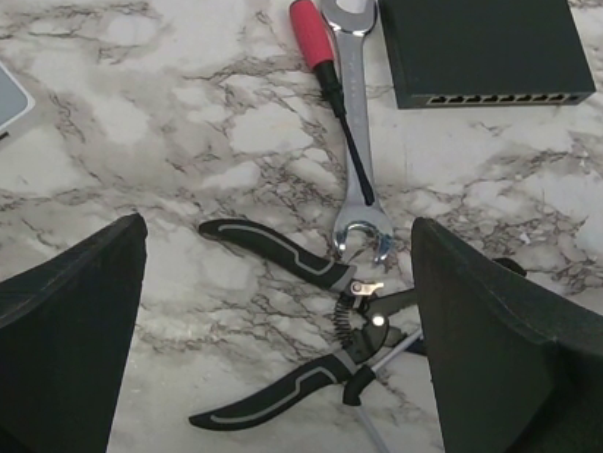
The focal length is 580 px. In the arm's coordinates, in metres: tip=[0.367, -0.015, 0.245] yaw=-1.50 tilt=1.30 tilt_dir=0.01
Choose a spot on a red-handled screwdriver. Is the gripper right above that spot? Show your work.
Red-handled screwdriver: pixel (309, 30)
Where the gripper would land: (222, 336)
Gap right in the image ≈ 0.053 m
Gap up in the image ≈ 0.218 m
Image right, in the arm's axes = (cos(yaw), sin(yaw)) = (cos(-1.50), sin(-1.50)) = (0.071, -0.997)
Image up, in the arm's axes = (-sin(yaw), cos(yaw)) = (0.997, 0.071)
Move = gap right × image right + gap up × image up = 0.053 × (0.071, -0.997) + 0.218 × (0.997, 0.071) = (0.221, -0.037) m
Goal = tip + move = (0.367, -0.015) + (0.221, -0.037) = (0.588, -0.052) m
Length of the move = √(0.221² + (-0.037)²) = 0.224 m
Lined up (within 0.02 m)? 0.224 ≥ 0.02, so no
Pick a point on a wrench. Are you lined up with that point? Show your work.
Wrench: pixel (351, 27)
Where the gripper would land: (222, 336)
Gap right in the image ≈ 0.088 m
Gap up in the image ≈ 0.231 m
Image right, in the arm's axes = (cos(yaw), sin(yaw)) = (cos(-1.50), sin(-1.50)) = (0.071, -0.997)
Image up, in the arm's axes = (-sin(yaw), cos(yaw)) = (0.997, 0.071)
Move = gap right × image right + gap up × image up = 0.088 × (0.071, -0.997) + 0.231 × (0.997, 0.071) = (0.237, -0.071) m
Goal = tip + move = (0.367, -0.015) + (0.237, -0.071) = (0.604, -0.086) m
Length of the move = √(0.237² + (-0.071)²) = 0.247 m
Lined up (within 0.02 m)? 0.247 ≥ 0.02, so no
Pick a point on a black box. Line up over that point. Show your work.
Black box: pixel (466, 44)
Where the gripper would land: (222, 336)
Gap right in the image ≈ 0.173 m
Gap up in the image ≈ 0.213 m
Image right, in the arm's axes = (cos(yaw), sin(yaw)) = (cos(-1.50), sin(-1.50)) = (0.071, -0.997)
Image up, in the arm's axes = (-sin(yaw), cos(yaw)) = (0.997, 0.071)
Move = gap right × image right + gap up × image up = 0.173 × (0.071, -0.997) + 0.213 × (0.997, 0.071) = (0.225, -0.157) m
Goal = tip + move = (0.367, -0.015) + (0.225, -0.157) = (0.592, -0.172) m
Length of the move = √(0.225² + (-0.157)²) = 0.274 m
Lined up already (within 0.02 m)? 0.274 ≥ 0.02, so no
